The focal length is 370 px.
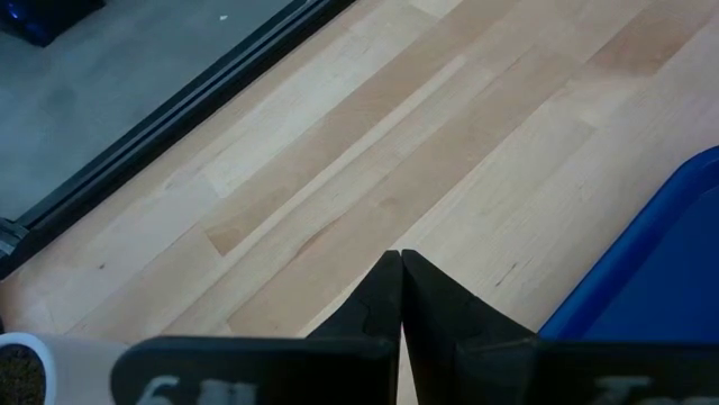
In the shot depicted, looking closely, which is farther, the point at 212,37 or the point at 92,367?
the point at 212,37

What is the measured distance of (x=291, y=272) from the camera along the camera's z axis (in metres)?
0.292

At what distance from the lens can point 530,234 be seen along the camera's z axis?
267 mm

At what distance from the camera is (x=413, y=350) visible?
0.280 feet

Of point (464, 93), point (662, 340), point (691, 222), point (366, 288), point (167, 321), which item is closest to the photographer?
point (366, 288)

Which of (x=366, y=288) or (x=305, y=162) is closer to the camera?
(x=366, y=288)

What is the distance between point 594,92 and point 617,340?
20.3 cm

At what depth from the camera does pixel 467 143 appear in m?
0.312

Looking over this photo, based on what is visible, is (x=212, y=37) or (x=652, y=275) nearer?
(x=652, y=275)

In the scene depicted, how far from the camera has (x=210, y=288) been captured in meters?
0.300

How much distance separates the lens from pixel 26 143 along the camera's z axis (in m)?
1.934

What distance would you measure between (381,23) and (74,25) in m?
2.903

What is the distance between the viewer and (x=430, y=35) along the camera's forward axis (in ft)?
1.240

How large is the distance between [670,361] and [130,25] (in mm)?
2881

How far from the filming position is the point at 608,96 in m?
0.304

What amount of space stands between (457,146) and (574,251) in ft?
0.398

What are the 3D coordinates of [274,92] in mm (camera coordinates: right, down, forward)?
(-93, -121, 384)

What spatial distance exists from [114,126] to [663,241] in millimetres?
2235

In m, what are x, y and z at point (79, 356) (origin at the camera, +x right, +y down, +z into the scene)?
(-0.192, 0.101, 0.243)

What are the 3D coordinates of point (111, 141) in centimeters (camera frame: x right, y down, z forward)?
(-125.8, -32.9, 180.7)

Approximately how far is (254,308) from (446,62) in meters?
0.287

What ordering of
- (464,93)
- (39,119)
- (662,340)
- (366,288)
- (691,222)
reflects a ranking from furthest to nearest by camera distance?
1. (39,119)
2. (464,93)
3. (691,222)
4. (662,340)
5. (366,288)

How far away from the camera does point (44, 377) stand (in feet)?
0.750
